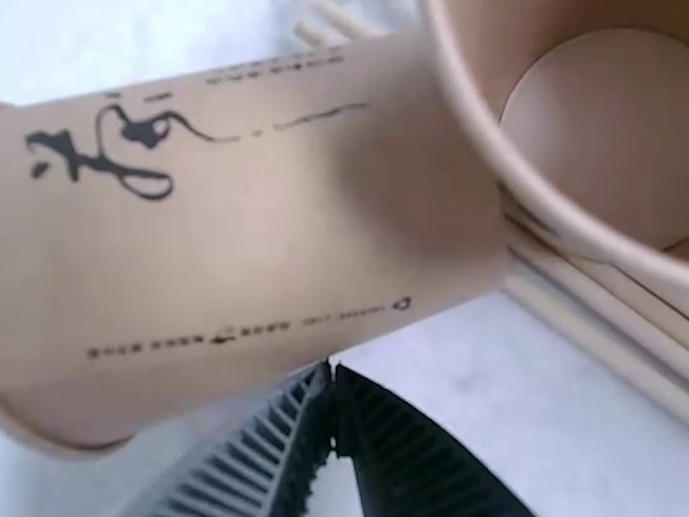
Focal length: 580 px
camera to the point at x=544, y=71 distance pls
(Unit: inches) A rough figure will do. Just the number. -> 5
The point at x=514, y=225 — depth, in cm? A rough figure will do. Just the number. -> 13
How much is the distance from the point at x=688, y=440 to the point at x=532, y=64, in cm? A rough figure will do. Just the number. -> 9
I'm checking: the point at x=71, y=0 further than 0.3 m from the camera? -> No
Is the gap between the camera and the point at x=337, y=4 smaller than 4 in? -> No
